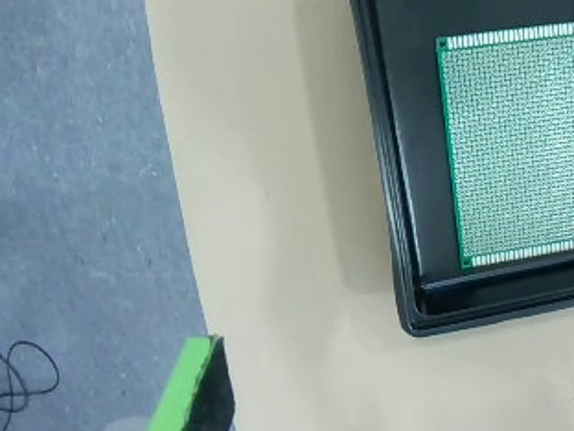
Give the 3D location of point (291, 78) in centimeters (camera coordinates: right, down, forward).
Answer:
(0.1, -6.5, 31.0)

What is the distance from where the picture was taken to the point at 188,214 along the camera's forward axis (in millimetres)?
337

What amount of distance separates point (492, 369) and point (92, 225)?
3.519 feet

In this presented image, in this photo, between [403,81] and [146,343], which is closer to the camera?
[403,81]

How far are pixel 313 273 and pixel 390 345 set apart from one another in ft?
0.195

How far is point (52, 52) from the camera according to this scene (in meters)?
1.189

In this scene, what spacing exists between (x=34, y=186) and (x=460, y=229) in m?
1.134

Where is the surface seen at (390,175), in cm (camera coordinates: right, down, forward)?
(4.6, -1.7, 29.1)

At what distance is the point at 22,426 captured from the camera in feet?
4.925

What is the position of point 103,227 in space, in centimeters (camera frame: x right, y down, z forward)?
(-36.8, 2.9, 130.0)

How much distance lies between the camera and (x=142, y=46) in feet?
3.844

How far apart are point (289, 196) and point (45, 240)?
1116 millimetres

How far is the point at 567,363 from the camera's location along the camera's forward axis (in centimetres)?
35.1

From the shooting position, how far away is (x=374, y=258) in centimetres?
33.7

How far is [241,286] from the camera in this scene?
1.143 feet

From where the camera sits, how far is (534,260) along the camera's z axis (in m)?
0.329

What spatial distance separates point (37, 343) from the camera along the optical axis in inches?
55.57

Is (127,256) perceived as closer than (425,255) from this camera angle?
No

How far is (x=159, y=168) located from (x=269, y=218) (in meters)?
0.948

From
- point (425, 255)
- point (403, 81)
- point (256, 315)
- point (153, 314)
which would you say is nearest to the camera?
point (403, 81)

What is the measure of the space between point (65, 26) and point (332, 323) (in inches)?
39.97

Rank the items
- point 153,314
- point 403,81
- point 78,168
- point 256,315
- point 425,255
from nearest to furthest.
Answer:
point 403,81
point 425,255
point 256,315
point 78,168
point 153,314

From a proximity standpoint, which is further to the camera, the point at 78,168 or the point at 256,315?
the point at 78,168
